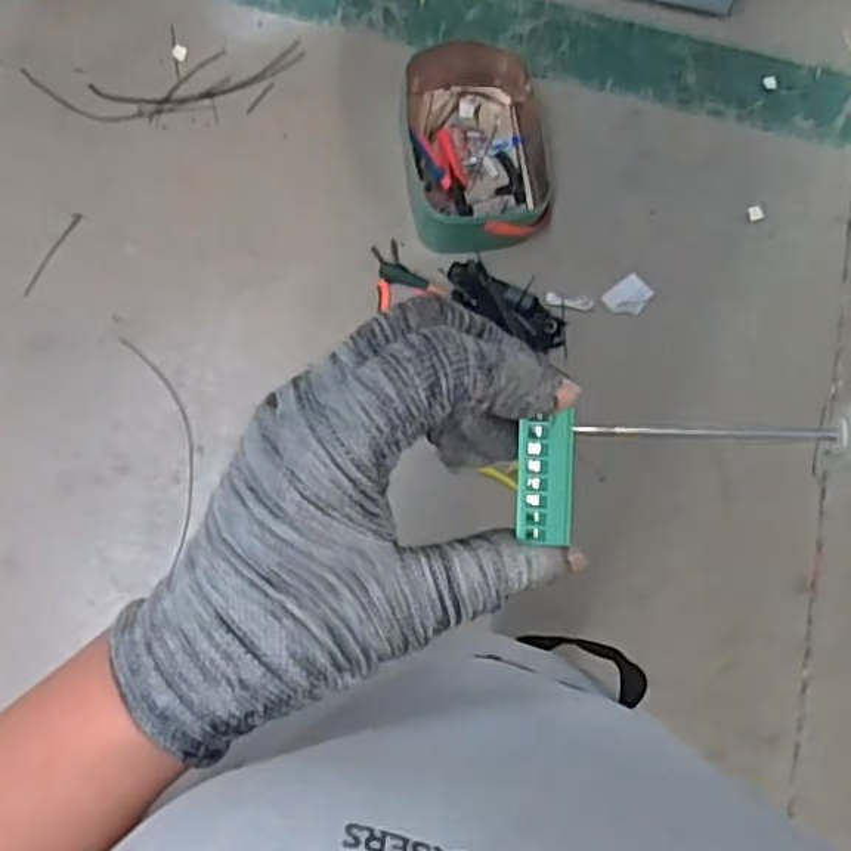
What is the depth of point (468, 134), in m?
1.379
